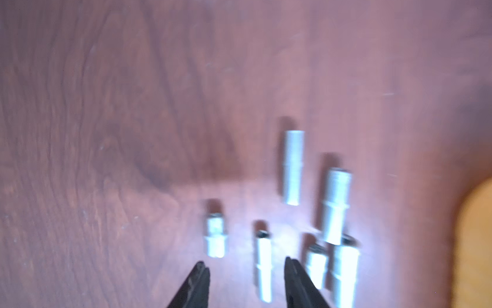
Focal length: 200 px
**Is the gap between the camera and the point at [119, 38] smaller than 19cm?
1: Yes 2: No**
1: Yes

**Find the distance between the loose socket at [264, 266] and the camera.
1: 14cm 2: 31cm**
1: 14cm

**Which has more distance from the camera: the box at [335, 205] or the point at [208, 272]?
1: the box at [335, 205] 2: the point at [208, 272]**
1: the box at [335, 205]

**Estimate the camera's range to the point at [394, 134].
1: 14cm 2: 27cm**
1: 14cm

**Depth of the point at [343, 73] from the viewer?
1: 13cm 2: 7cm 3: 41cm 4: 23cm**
1: 13cm

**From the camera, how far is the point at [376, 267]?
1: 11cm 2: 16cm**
2: 16cm

